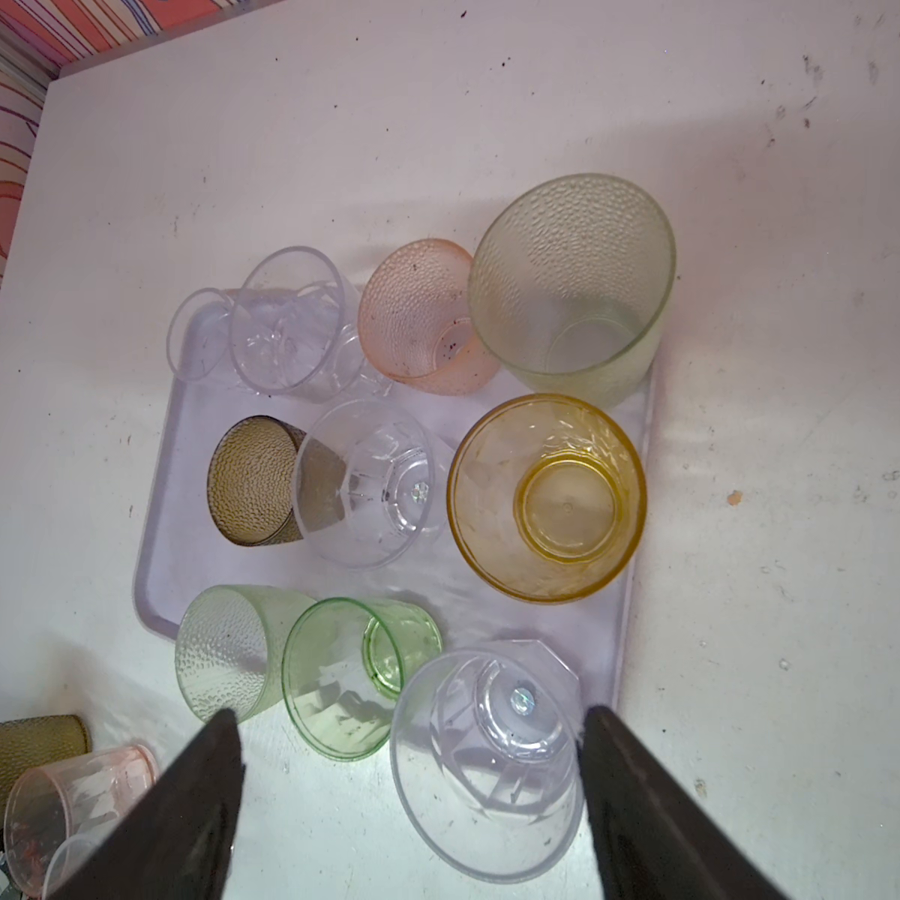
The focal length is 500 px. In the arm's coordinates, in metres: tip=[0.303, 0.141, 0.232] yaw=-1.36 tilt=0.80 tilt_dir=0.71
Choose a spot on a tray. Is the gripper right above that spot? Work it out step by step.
Tray: pixel (189, 560)
Where the gripper would land: (564, 620)
Offset right in the picture ≈ -0.299 m
Offset up in the picture ≈ 0.033 m
Picture right, in the arm's axes = (cos(yaw), sin(yaw)) = (cos(-1.36), sin(-1.36)) = (0.209, -0.978)
Picture up, in the arm's axes = (-sin(yaw), cos(yaw)) = (0.978, 0.209)
Move = offset right · picture right + offset up · picture up = -0.299 · (0.209, -0.978) + 0.033 · (0.978, 0.209) = (-0.030, 0.299) m
Target = tip + move = (0.303, 0.141) + (-0.030, 0.299) = (0.273, 0.440) m
Distance to move = √((-0.030)² + 0.299²) = 0.301 m
Lined up (within 0.02 m)? 0.301 ≥ 0.02, so no
